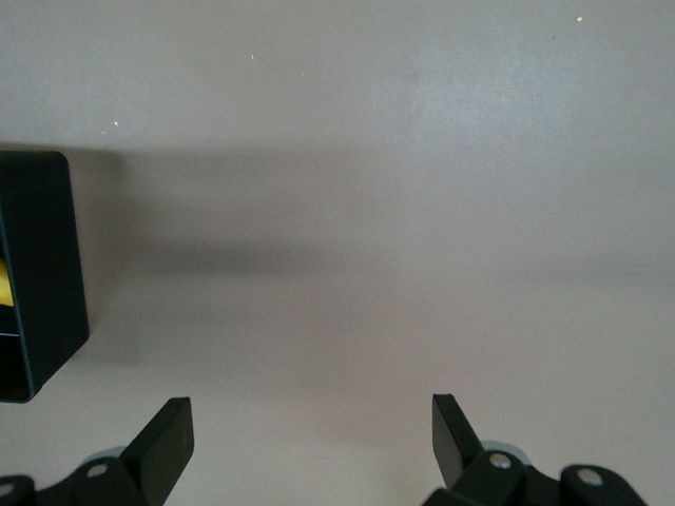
The real-world distance between the box seen at 37,274 and the spot at 570,455 is approximately 0.630 metres.
In camera coordinates, the spot at 636,214 has a depth of 0.412 metres.
Looking through the camera, the box seen at 37,274 is about 0.384 metres away.
The z-distance from the camera to the spot at 486,133 is 0.396 metres.
